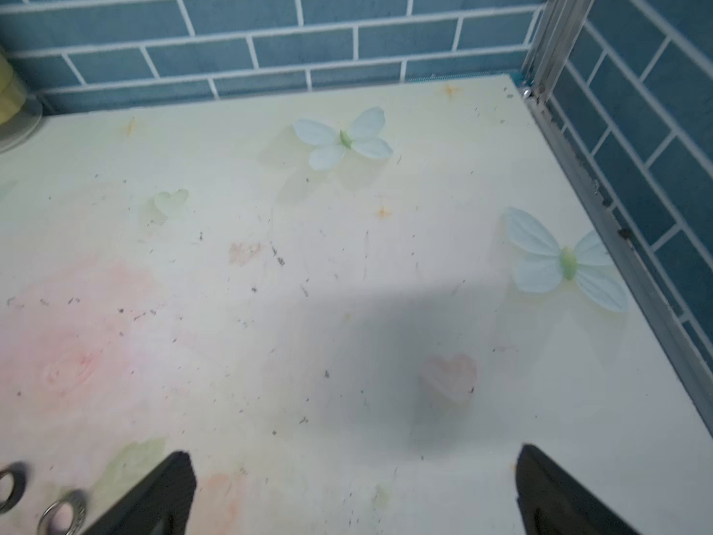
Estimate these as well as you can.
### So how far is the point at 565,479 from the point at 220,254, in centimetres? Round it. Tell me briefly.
The distance from the point at 565,479 to the point at 220,254 is 28 centimetres.

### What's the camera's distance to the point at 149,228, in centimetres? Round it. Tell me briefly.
The point at 149,228 is at a depth of 31 centimetres.

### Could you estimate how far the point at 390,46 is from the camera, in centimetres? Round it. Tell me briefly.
The distance from the camera to the point at 390,46 is 42 centimetres.

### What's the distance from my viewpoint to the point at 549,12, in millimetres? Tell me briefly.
The point at 549,12 lies at roughly 406 millimetres from the camera.

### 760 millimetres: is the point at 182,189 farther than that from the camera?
No

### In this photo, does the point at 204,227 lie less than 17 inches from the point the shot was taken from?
Yes

